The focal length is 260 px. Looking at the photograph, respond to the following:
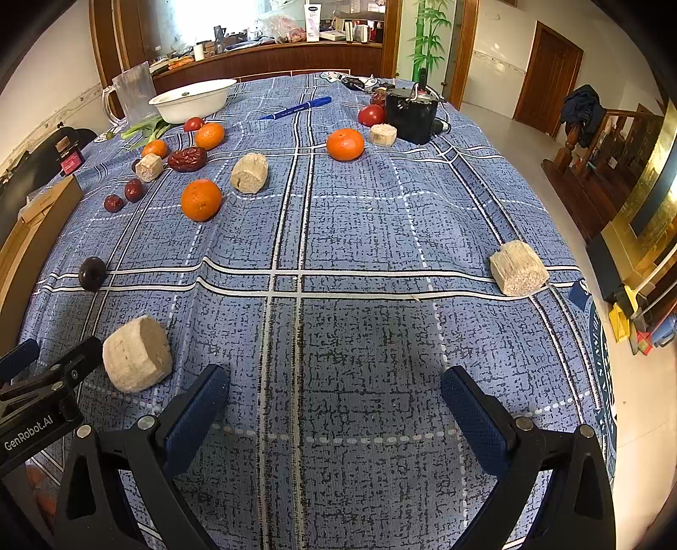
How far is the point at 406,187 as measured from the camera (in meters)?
0.186

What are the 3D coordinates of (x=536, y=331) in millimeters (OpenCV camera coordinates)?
(112, 22, 111)

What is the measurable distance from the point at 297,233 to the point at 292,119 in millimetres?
216

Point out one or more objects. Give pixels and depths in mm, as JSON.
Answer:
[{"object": "blue pen", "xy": [296, 109], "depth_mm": 293}]

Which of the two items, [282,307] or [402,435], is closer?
[402,435]

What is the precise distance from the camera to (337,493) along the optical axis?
8.4 centimetres

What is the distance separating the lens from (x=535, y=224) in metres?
0.156

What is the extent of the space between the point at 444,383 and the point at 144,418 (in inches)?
4.67

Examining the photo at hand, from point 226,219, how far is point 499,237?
0.652ft

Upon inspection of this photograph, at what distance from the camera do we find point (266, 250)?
154 mm

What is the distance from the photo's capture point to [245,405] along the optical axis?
4.13 inches

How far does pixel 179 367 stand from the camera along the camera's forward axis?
112mm

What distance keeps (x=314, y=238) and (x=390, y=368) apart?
0.090 metres

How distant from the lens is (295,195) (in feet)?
0.598

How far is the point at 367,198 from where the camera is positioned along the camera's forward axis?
0.595 feet

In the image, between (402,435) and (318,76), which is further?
(318,76)

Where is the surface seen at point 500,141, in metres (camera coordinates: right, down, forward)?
(1.848, -1.675, 2.087)

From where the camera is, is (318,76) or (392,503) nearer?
(392,503)
